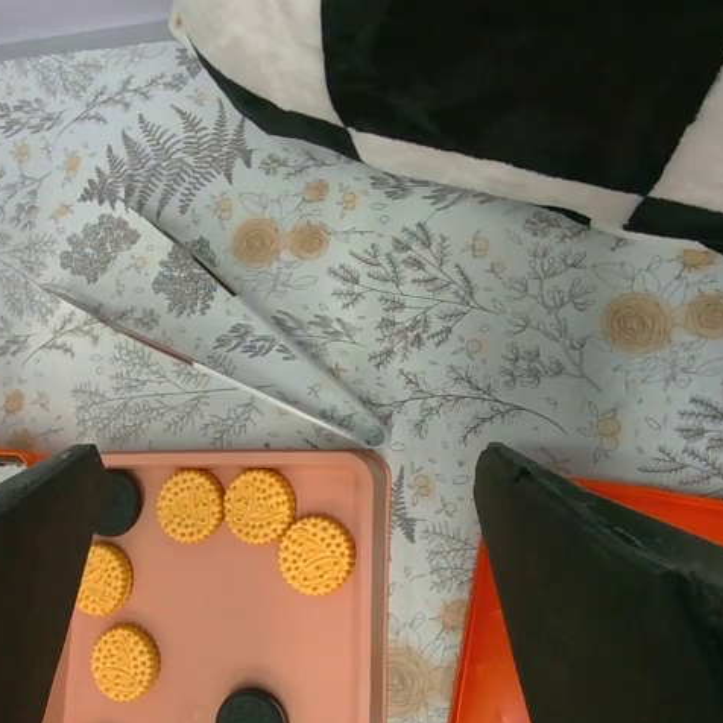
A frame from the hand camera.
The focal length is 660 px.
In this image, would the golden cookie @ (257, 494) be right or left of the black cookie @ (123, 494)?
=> right
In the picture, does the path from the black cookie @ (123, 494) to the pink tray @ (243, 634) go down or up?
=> down
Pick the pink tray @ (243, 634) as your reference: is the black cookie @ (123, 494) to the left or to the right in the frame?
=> left
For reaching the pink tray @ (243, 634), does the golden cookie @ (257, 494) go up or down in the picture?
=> down
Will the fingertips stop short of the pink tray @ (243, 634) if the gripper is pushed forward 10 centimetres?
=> no
